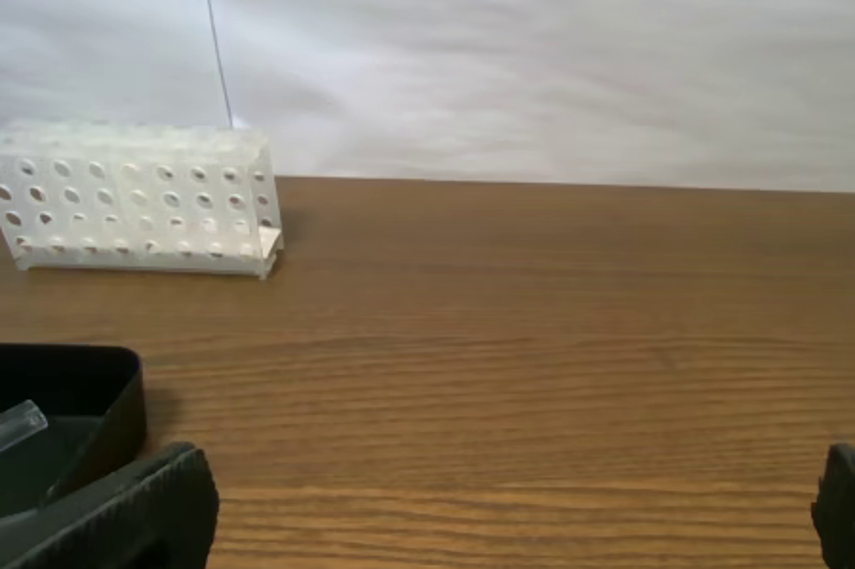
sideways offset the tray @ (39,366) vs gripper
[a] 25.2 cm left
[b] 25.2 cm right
[a] 25.2 cm left
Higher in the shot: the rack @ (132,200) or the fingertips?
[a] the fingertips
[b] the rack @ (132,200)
[b] the rack @ (132,200)
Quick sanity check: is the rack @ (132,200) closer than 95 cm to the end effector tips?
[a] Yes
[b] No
[a] Yes
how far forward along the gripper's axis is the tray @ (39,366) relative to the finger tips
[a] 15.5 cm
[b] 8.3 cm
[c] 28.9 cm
[a] 15.5 cm
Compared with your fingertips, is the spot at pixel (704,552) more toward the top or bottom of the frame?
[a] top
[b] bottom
[b] bottom
